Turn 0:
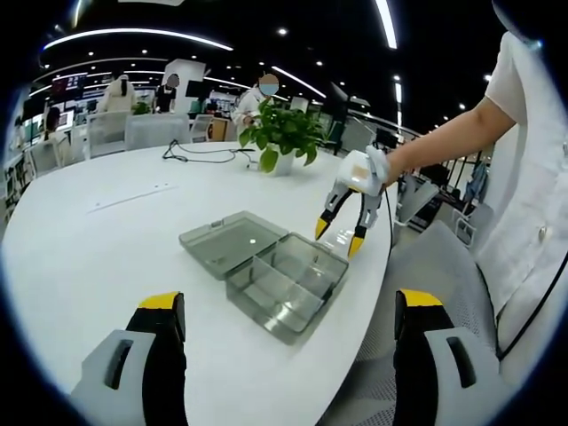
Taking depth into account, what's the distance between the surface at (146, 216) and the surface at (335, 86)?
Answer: about 2.013 m
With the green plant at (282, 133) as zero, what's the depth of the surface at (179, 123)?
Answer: about 0.295 m
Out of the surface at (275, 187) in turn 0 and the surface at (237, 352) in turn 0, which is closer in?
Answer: the surface at (237, 352) in turn 0
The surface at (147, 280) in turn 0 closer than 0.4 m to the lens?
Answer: yes
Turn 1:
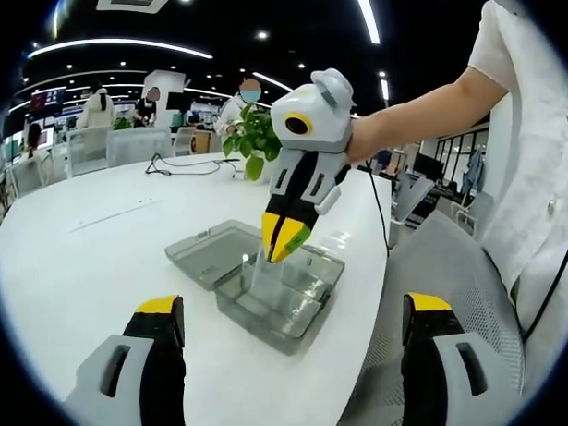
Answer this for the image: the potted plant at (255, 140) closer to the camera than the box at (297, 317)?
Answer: no
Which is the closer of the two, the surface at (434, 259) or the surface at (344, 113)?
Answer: the surface at (344, 113)
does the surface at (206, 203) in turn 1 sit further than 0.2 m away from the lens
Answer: yes
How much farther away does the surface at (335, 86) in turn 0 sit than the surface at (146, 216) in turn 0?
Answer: about 1.282 m
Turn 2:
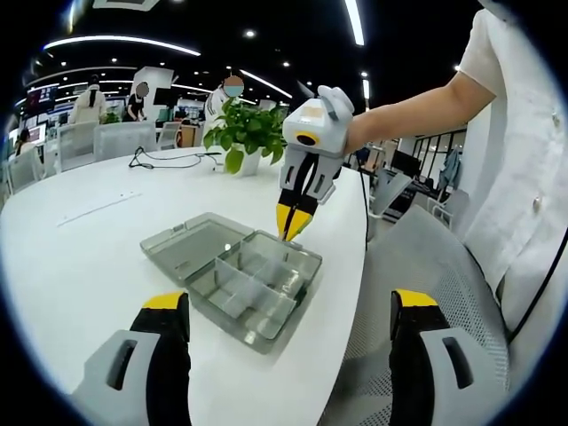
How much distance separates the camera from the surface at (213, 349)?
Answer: about 0.146 m
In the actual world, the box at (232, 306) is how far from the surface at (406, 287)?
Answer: about 0.243 m
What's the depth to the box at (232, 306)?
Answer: about 0.205 m
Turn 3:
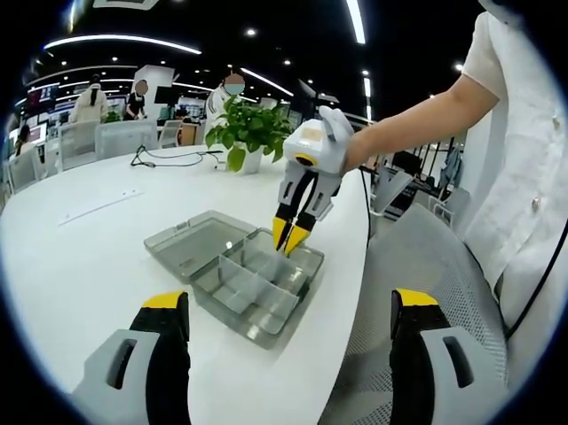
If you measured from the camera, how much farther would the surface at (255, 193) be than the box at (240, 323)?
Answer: about 0.406 m
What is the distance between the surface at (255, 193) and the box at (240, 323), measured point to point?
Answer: about 0.441 m
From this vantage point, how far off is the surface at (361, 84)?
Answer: about 3.637 m
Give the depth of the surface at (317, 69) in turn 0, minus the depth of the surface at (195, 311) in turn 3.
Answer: 3.515 m
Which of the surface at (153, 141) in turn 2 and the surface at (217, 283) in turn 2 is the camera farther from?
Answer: the surface at (153, 141) in turn 2
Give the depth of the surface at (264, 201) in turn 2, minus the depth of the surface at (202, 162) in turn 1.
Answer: -0.435 m
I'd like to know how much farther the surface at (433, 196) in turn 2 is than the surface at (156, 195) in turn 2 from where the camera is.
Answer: about 1.857 m
